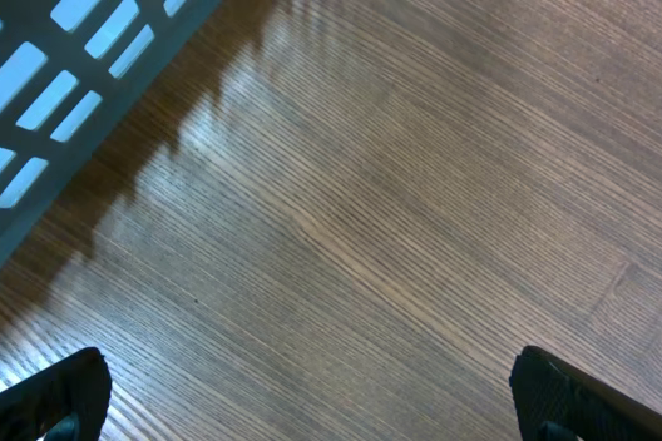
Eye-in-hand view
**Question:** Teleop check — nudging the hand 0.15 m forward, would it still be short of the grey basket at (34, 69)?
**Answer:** No

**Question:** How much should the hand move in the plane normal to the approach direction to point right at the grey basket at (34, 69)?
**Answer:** Move 9.6 cm to the left and 6.0 cm up.

